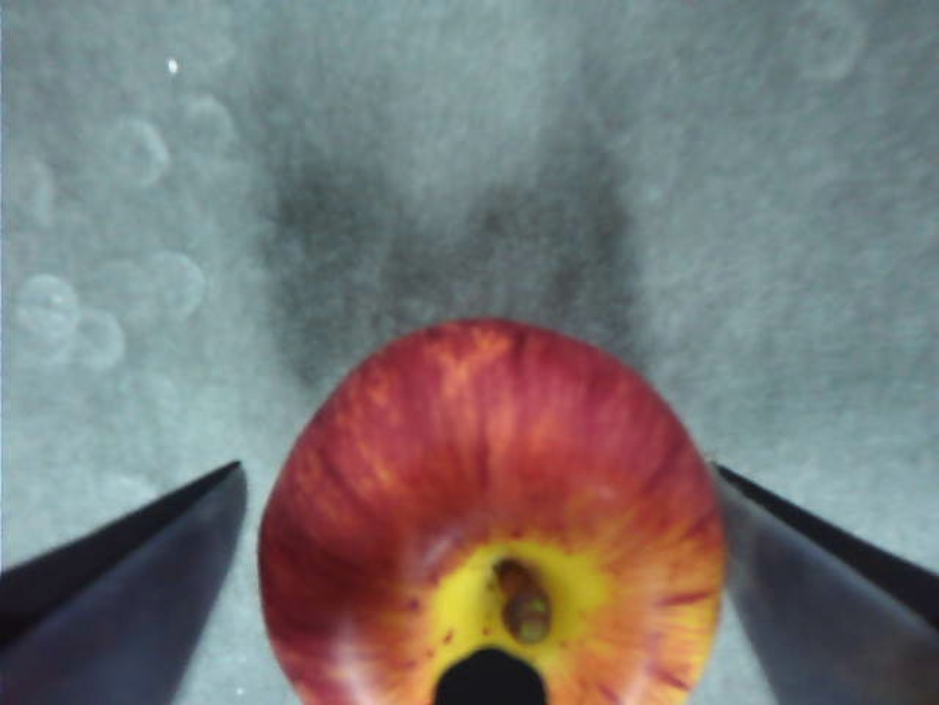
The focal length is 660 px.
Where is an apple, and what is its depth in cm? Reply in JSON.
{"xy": [493, 488], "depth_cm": 9.1}
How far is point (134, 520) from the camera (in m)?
0.100
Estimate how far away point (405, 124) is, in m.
0.145
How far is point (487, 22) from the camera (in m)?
0.140
